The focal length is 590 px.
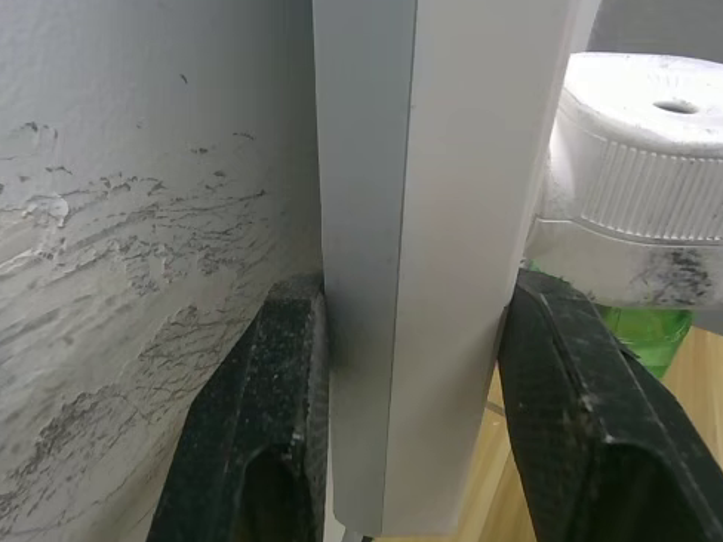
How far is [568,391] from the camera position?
0.215ft

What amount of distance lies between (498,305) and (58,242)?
0.061m

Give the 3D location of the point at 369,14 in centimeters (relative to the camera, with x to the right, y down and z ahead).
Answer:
(0.1, -2.9, 6.4)

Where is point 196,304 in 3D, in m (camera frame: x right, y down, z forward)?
(-0.031, 0.006, 0.110)

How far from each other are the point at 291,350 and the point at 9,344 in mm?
37

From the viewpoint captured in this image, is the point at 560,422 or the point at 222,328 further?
the point at 222,328

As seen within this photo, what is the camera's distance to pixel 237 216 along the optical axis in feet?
0.370

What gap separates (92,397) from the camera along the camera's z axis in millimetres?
92

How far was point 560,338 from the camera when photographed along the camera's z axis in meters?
0.071

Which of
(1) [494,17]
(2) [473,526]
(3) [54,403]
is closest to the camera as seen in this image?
(1) [494,17]

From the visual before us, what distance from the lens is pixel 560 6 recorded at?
63 millimetres

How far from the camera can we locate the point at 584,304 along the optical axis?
0.078m

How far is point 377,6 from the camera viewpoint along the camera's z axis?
0.208 feet

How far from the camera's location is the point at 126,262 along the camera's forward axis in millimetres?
90

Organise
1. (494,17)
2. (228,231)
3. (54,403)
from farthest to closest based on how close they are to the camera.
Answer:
1. (228,231)
2. (54,403)
3. (494,17)

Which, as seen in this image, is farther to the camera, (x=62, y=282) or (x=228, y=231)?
(x=228, y=231)

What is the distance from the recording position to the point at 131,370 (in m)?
0.099

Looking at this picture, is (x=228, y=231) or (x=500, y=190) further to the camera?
(x=228, y=231)

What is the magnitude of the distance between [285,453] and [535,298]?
0.132ft

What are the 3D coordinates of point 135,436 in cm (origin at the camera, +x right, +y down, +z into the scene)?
(-4.0, 2.9, 10.5)

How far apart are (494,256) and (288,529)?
0.043 metres

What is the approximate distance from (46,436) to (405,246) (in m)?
0.059
